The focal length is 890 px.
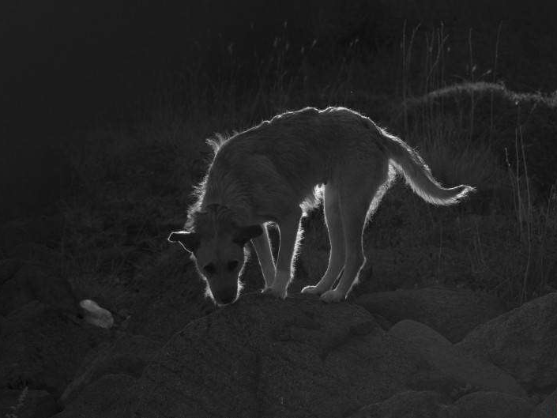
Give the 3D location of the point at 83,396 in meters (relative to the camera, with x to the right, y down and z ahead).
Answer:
(-1.52, 1.46, 6.94)

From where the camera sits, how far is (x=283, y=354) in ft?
19.8

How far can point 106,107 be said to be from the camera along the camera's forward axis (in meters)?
16.0

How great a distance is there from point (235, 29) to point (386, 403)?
42.6 ft

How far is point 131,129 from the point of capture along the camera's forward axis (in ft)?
50.3

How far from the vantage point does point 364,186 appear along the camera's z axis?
676 cm

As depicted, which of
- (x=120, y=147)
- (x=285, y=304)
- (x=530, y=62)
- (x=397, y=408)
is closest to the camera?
(x=397, y=408)

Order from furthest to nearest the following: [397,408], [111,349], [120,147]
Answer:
1. [120,147]
2. [111,349]
3. [397,408]

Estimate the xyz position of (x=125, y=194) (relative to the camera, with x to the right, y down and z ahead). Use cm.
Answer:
(-225, -21, 1306)

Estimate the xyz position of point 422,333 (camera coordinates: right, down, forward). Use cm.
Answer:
(114, 99, 705)

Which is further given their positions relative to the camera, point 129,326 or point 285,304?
point 129,326

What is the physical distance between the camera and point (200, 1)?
57.6 ft

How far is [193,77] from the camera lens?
16271 millimetres

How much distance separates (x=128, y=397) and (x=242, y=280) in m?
2.17

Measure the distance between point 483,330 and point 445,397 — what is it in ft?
3.78

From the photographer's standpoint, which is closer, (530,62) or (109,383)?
(109,383)

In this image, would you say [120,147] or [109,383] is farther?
[120,147]

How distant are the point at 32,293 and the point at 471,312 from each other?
4.69m

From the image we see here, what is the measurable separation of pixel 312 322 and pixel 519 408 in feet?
5.04

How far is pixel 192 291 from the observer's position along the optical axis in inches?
328

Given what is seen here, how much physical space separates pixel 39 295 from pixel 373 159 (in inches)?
180

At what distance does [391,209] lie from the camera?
37.2 ft

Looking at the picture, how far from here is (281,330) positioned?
6.14m
